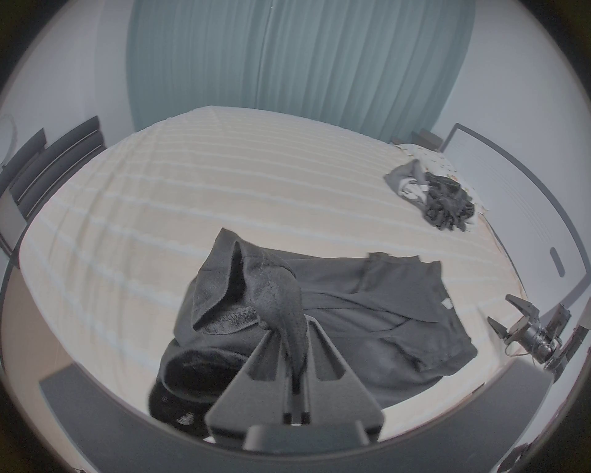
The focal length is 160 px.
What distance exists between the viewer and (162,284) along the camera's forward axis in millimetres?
170

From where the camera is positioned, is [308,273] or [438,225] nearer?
[308,273]

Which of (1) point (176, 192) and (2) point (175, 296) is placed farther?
(1) point (176, 192)

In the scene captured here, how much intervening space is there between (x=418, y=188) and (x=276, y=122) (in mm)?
747

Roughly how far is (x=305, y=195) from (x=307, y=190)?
20 millimetres

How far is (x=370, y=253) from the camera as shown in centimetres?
26.2

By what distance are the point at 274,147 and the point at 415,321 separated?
22.54 inches

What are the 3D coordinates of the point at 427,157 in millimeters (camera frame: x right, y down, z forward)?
(875, -518, 795)

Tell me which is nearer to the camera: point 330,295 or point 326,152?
point 330,295

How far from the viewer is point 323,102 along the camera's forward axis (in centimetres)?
110.9

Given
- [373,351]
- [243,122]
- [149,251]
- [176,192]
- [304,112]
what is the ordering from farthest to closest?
[304,112] → [243,122] → [176,192] → [149,251] → [373,351]

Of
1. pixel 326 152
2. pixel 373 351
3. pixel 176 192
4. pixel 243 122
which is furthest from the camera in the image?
pixel 243 122

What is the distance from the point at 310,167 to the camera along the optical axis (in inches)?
17.21

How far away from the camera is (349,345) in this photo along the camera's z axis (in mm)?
155

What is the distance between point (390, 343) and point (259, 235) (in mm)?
242

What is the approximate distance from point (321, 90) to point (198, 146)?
1.232m

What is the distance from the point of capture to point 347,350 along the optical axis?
15.1 cm

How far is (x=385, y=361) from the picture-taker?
14.2 cm

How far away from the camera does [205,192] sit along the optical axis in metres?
0.294

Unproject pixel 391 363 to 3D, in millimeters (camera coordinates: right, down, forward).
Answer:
(116, 151, 141)

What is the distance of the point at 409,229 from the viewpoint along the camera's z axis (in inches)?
13.59

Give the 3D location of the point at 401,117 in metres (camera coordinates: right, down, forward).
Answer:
(1.006, -1.116, 1.106)

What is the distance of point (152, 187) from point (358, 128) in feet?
5.237
